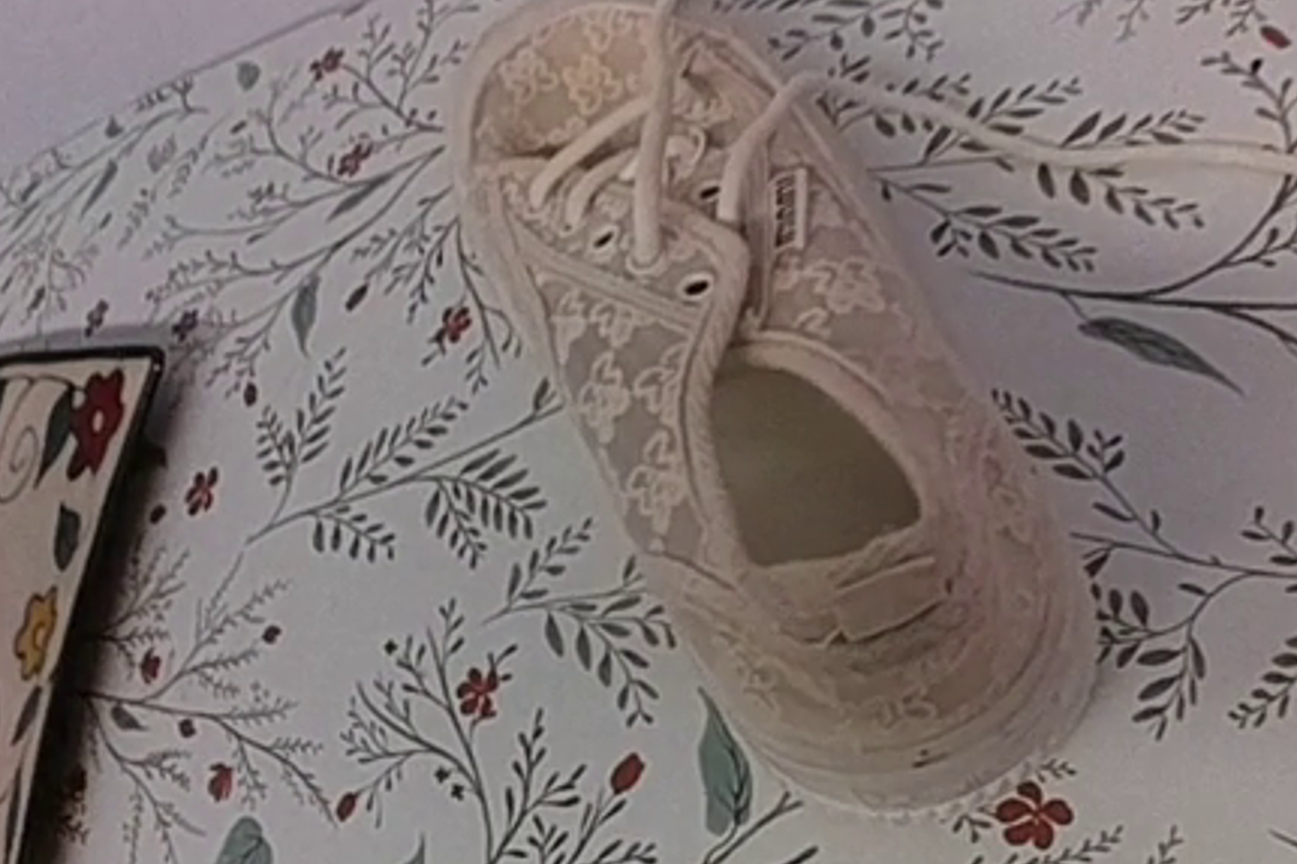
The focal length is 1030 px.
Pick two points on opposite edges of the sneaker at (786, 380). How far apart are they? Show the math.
Real size ≈ 6.9 cm
Endpoints: (609, 481), (926, 302)
Size in pixels = √((926 - 609)² + (481 - 302)²) = 364 px
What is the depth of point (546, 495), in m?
0.26
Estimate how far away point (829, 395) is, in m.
0.17
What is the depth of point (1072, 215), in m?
0.24
